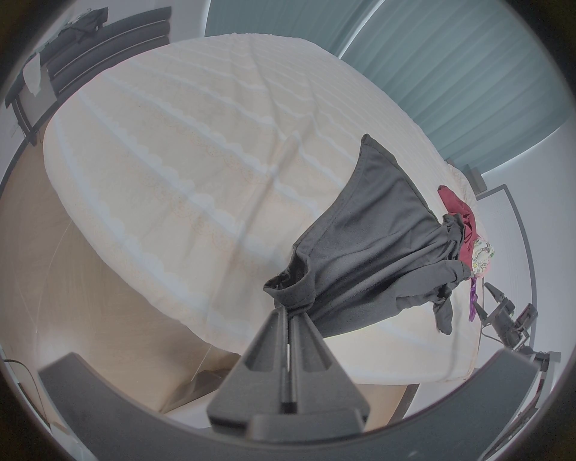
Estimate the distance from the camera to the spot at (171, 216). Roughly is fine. 0.13 meters
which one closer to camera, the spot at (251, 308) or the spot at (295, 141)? the spot at (251, 308)
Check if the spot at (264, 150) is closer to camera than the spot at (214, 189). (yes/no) no
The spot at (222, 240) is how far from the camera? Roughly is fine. 0.14 meters
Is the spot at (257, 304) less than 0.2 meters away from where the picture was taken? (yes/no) yes
